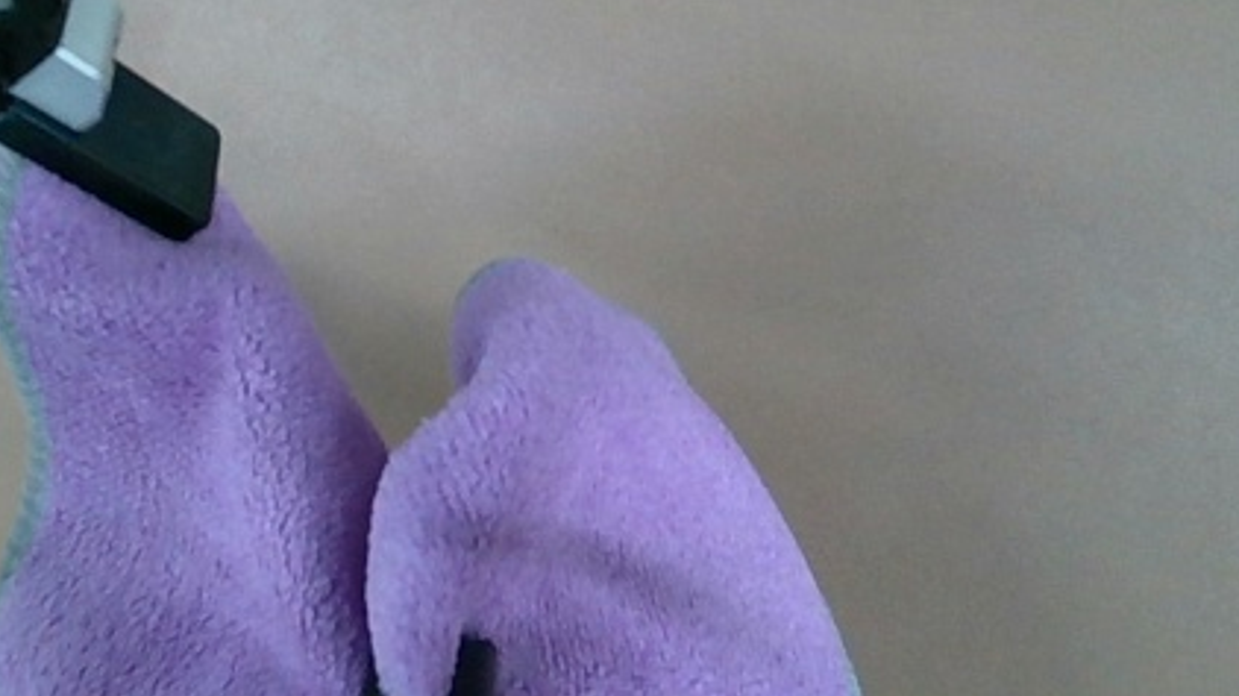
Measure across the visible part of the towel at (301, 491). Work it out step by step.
Physical span: about 11.6 cm
Edges: (28, 490), (768, 494)
Span in pixels = sqrt((768 - 28)^2 + (494 - 490)^2) = 740 px
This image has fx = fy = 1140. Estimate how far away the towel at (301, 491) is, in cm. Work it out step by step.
Distance from the camera = focal length * physical span / span in pixels = 1140 * 11.6 / 740 = 17.9 cm
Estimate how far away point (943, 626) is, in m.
0.422
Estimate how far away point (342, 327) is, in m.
0.477
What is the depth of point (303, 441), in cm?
17.7
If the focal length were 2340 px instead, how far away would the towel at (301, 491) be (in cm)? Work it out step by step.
Distance from the camera = focal length * physical span / span in pixels = 2340 * 11.6 / 740 = 36.7 cm
